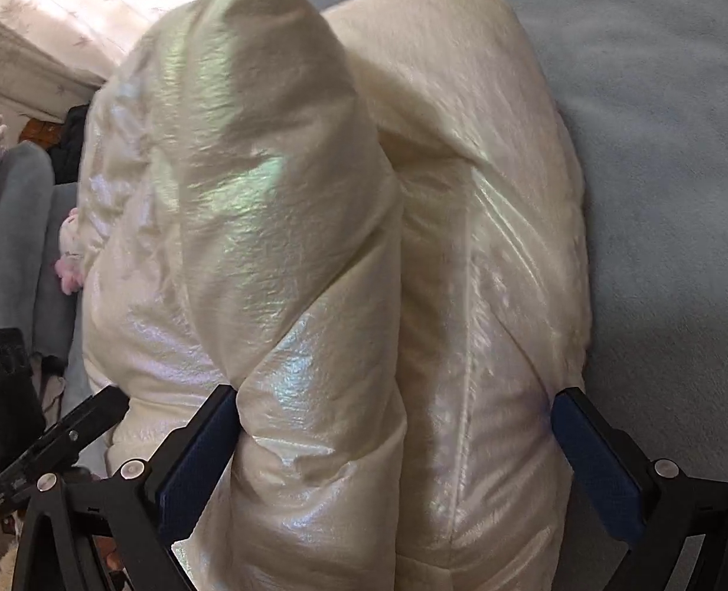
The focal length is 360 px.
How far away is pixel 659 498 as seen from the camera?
49mm

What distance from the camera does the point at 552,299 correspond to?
0.333ft

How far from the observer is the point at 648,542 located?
1.56 inches

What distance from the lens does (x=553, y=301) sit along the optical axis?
0.333ft

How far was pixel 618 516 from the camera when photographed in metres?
0.059
